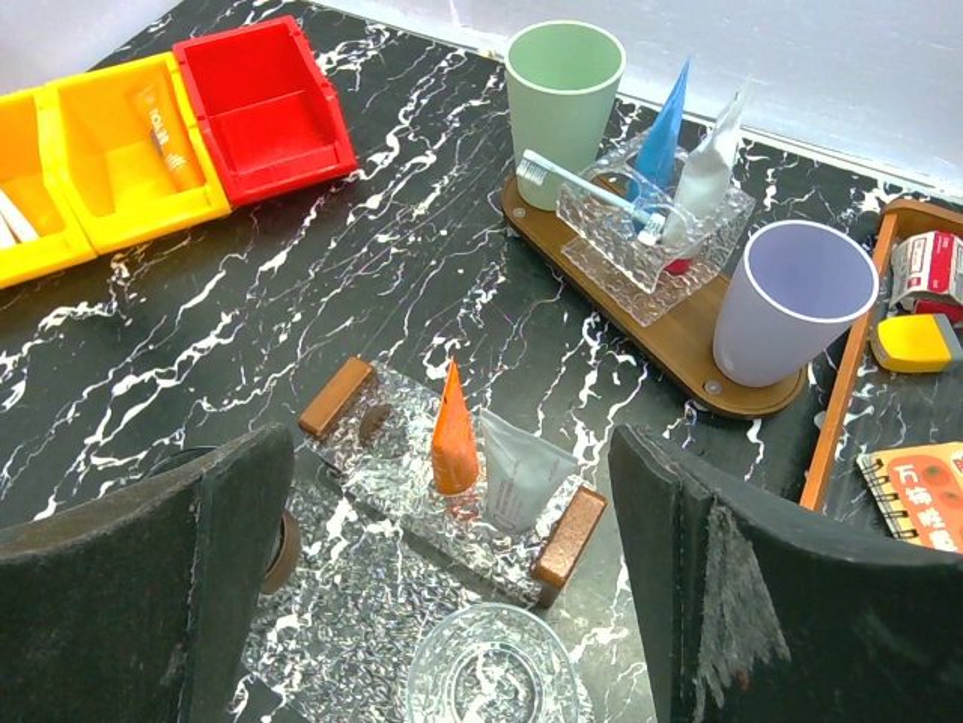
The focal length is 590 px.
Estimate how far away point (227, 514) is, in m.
0.11
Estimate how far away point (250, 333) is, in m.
0.50
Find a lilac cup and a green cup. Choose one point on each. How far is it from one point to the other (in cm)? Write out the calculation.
Lilac cup: at (804, 282), depth ≈ 38.8 cm
Green cup: at (566, 64), depth ≈ 46.0 cm
Difference across the image ≈ 23.3 cm
Depth difference = 46.0 − 38.8 = 7.2 cm
Straight-line distance = √(difference across the image² + depth difference²) = √(23.3² + 7.2²) = 24.4 cm
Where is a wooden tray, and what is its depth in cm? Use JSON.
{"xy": [677, 339], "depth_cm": 45.2}
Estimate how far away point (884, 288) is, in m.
0.50
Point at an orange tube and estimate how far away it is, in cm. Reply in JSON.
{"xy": [152, 101], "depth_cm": 56.4}
